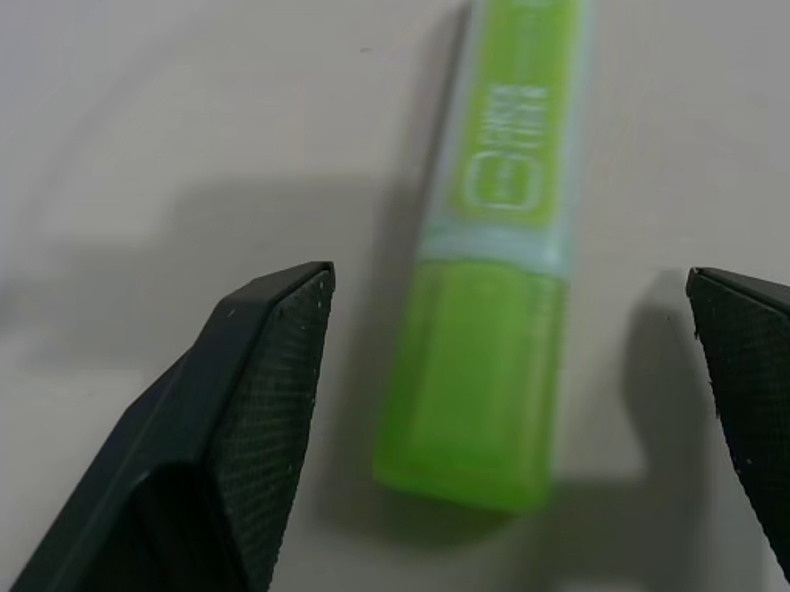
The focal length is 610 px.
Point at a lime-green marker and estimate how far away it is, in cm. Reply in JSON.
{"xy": [466, 430], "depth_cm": 8.2}
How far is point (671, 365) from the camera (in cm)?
10.2
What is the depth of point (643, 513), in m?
0.092
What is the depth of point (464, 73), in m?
0.108
